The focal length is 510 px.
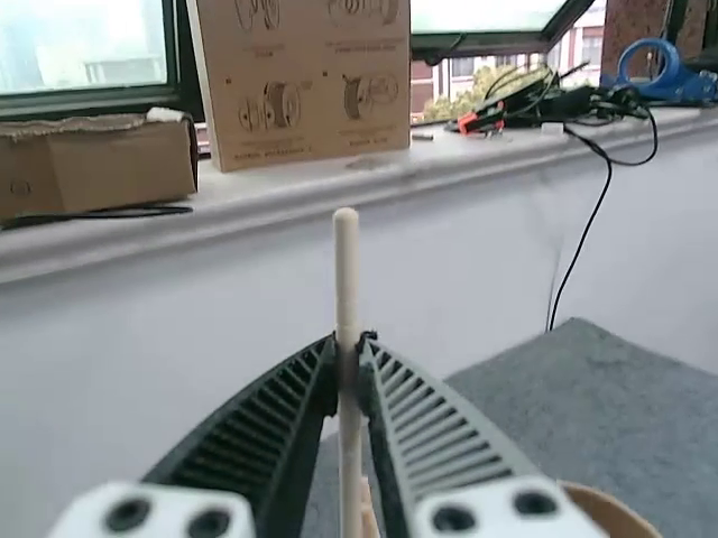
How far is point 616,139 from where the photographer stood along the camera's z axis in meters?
0.624

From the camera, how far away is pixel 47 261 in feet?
1.037

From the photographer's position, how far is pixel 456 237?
55.0 centimetres

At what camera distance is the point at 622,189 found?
26.37 inches

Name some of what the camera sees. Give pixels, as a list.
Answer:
- held chopstick (344,269)

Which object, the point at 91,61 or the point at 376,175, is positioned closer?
the point at 376,175

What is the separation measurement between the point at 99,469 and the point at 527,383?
17.16 inches

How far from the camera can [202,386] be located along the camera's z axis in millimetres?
424

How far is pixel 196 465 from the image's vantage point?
0.288 ft

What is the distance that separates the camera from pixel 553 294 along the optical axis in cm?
67.2

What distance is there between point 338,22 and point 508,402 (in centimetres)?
41.8

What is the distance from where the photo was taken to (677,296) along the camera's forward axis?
81.8 cm

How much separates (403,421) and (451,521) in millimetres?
25

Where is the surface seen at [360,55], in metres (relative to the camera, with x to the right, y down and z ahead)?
(0.002, -0.193, 0.462)

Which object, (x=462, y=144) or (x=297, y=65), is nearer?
(x=297, y=65)

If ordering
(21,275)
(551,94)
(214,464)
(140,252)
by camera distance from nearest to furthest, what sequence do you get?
(214,464), (21,275), (140,252), (551,94)

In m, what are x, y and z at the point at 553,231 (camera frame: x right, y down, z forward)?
(0.245, -0.045, 0.639)

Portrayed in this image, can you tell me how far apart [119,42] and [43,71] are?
0.091 meters
